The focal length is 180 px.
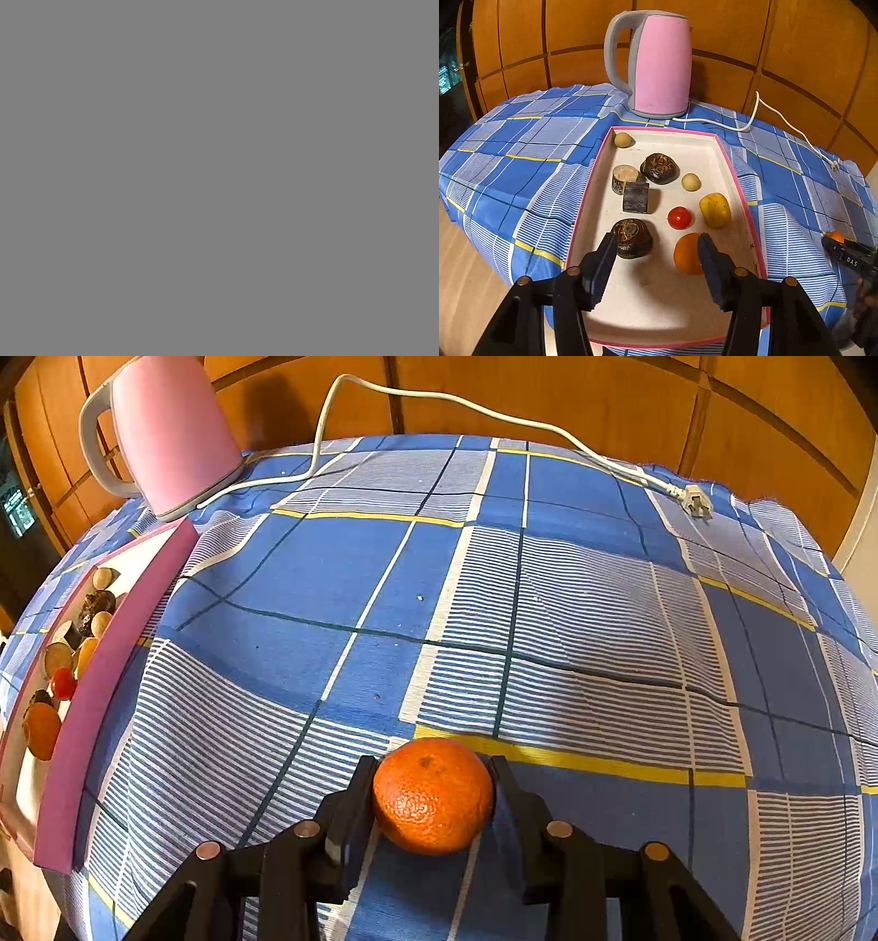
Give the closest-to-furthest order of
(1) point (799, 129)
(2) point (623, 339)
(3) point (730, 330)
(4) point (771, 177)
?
(3) point (730, 330) → (2) point (623, 339) → (4) point (771, 177) → (1) point (799, 129)

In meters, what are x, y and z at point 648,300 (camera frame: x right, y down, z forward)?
(-0.010, 0.115, 0.141)

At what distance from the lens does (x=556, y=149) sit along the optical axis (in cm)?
29.9

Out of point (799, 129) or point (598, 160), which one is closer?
point (598, 160)

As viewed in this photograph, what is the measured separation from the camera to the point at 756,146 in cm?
36.4

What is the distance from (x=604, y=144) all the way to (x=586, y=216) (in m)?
0.123

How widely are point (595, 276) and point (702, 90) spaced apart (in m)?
0.559

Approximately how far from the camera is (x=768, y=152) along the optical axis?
14.10 inches

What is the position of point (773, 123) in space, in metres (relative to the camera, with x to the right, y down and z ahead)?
(0.377, -0.185, 0.481)

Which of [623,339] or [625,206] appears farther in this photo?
[625,206]

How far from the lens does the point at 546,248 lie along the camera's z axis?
161 millimetres

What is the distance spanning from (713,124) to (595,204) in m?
0.320

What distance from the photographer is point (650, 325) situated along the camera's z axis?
12.2cm

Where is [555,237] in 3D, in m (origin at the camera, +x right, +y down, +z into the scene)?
(-0.119, 0.067, 0.173)

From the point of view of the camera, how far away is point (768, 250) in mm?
186

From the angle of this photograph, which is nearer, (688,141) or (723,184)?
(723,184)

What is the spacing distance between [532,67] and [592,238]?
2.691 ft

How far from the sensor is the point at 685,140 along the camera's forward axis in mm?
313

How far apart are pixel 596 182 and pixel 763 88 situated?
0.535 m

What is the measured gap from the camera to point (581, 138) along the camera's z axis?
0.324 metres

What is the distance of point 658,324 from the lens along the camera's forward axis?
0.406 feet

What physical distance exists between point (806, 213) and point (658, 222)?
28.0cm

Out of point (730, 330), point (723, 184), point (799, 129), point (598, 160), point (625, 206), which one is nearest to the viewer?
point (730, 330)
